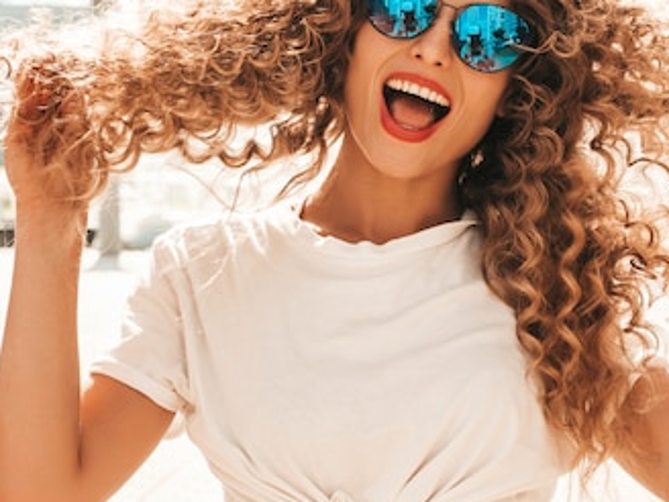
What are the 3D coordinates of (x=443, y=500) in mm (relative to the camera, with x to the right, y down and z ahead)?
(134, 308, 1933)

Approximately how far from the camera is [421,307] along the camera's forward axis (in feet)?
6.68

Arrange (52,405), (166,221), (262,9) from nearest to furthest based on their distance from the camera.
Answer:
(52,405)
(262,9)
(166,221)

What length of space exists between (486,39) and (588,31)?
0.17 meters

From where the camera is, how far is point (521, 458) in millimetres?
1984

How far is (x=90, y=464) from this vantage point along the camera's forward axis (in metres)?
1.93

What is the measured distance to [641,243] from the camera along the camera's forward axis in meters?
2.22

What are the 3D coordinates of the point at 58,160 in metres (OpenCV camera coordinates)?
(-0.34, -0.11, 1.96)

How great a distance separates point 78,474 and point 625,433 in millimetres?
697

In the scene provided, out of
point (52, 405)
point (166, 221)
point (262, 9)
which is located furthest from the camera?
point (166, 221)

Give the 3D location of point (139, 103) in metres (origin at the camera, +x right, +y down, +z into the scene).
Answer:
(-0.26, -0.20, 2.14)

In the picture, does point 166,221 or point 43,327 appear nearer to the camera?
point 43,327

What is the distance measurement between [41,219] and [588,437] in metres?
0.74

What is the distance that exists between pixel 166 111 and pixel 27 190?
0.96 ft

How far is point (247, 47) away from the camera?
2.21 meters

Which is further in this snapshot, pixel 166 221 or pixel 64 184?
pixel 166 221

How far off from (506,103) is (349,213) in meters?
0.27

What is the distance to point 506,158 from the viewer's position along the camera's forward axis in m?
2.21

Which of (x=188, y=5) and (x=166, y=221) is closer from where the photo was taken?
(x=188, y=5)

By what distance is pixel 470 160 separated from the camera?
7.48 feet

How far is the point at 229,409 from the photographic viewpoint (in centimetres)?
200

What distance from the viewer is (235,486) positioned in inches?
79.9

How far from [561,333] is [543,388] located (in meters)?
0.07
